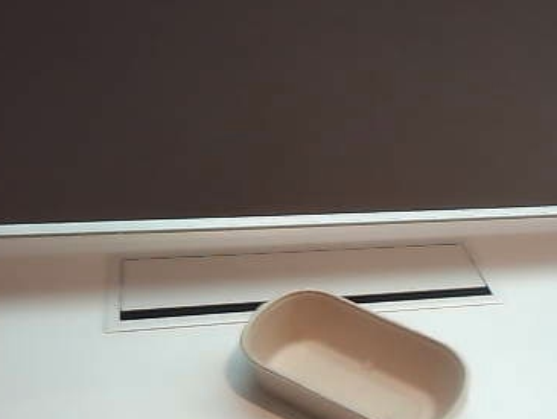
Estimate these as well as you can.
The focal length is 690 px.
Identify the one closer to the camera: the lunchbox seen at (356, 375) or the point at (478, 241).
The lunchbox seen at (356, 375).
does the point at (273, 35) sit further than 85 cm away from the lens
No.
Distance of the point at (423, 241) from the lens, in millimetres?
776 mm.
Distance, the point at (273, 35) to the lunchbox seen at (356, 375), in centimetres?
31.0 cm.
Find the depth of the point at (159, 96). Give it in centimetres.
65.6 cm.
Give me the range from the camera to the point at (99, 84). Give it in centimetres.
64.2 cm.
